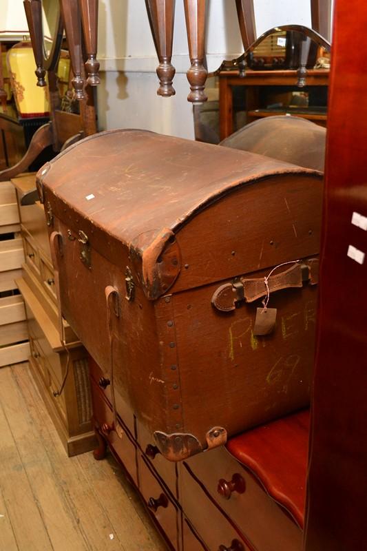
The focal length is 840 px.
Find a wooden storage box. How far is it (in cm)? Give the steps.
Position in the image: (189, 279)
Edges: (117, 133), (255, 425)
Size in the image = sqrt((255 - 117)^2 + (425 - 133)^2) = 323 px
Physical size ≈ 66.8 cm
Depth = focal length * physical size / size in the image = 840 * 66.8 / 323 = 173.7 cm
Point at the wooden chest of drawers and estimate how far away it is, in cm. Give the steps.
Position in the image: (47, 331)
Edges: (18, 178), (76, 453)
Size in the image = sqrt((76 - 18)^2 + (453 - 178)^2) = 281 px
Physical size ≈ 101.6 cm
Depth = focal length * physical size / size in the image = 840 * 101.6 / 281 = 303.7 cm
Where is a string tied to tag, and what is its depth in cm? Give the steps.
Position in the image: (266, 283)
Edges: (261, 313), (289, 260)
Size in the image = sqrt((289 - 261)^2 + (313 - 260)^2) = 60 px
Physical size ≈ 12.3 cm
Depth = focal length * physical size / size in the image = 840 * 12.3 / 60 = 172.2 cm
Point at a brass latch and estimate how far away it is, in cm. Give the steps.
Position in the image: (85, 249)
Edges: (80, 229), (89, 269)
Size in the image = sqrt((89 - 80)^2 + (269 - 229)^2) = 41 px
Physical size ≈ 9.5 cm
Depth = focal length * physical size / size in the image = 840 * 9.5 / 41 = 194.6 cm
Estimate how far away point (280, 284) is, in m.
1.737
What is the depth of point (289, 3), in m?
2.150
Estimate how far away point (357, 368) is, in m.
1.197
